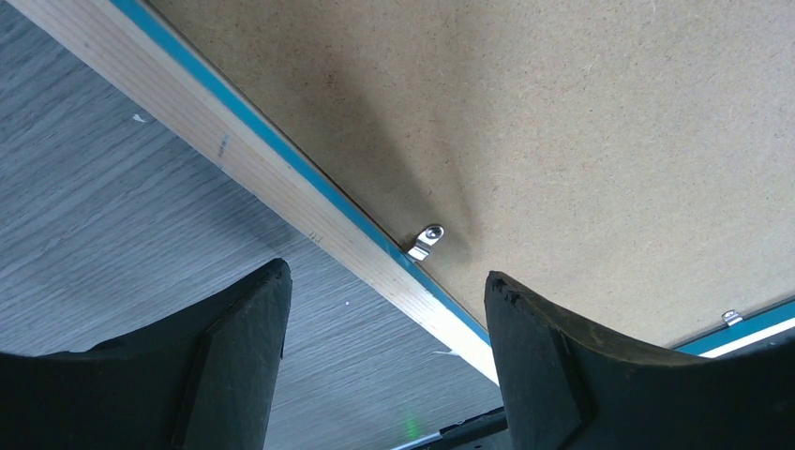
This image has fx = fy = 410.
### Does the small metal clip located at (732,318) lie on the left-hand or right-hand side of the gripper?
right

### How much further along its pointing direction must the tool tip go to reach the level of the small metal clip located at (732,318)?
2.9 centimeters

